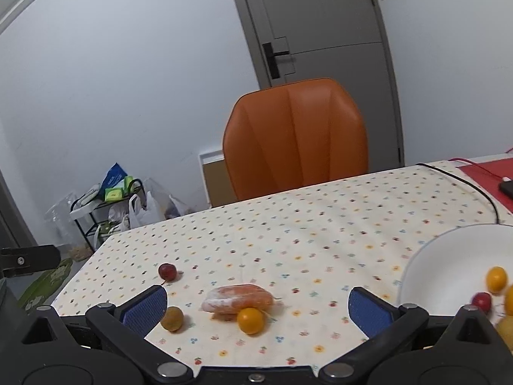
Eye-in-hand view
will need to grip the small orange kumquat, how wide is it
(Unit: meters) 0.027 m
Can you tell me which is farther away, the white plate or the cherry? The cherry
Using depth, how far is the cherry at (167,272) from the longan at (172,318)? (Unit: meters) 0.094 m
